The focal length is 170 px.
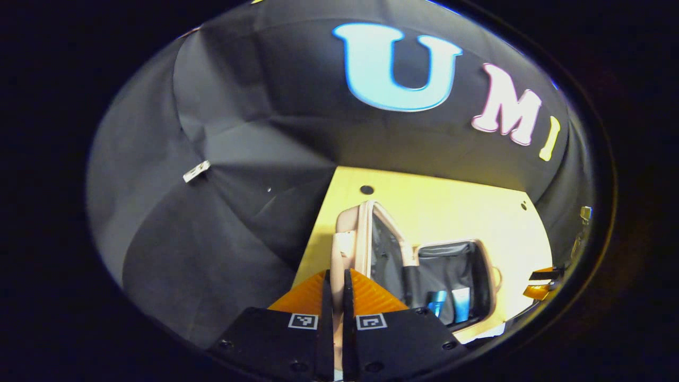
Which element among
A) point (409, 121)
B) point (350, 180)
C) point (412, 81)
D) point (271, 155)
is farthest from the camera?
point (350, 180)

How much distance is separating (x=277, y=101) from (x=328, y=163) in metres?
0.354

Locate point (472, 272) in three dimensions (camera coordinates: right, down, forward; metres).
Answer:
(0.344, 0.237, 0.310)

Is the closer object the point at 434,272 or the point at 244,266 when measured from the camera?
the point at 434,272

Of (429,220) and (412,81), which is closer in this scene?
(412,81)

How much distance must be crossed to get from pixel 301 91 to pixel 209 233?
0.539m

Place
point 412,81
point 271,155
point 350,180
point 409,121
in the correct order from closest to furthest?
point 412,81 < point 409,121 < point 271,155 < point 350,180

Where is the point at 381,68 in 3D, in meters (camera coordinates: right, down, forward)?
(0.088, -0.329, 0.283)

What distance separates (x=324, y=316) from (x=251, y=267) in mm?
592

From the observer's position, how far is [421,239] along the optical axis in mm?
450

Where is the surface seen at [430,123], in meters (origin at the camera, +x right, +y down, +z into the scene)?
(0.257, -0.237, 0.420)

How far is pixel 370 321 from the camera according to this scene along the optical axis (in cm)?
6.1

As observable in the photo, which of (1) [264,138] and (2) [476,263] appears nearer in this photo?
(2) [476,263]

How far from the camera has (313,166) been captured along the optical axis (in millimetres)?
665

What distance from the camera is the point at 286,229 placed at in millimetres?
662

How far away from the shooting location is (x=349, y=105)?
1.351ft

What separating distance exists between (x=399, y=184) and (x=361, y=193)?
160 millimetres

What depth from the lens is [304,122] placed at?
1.605 feet

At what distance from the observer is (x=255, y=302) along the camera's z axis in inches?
19.46

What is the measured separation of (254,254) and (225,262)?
0.124 meters

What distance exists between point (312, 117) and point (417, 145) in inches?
13.78

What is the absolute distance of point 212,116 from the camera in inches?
13.78

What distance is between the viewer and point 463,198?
0.565 meters
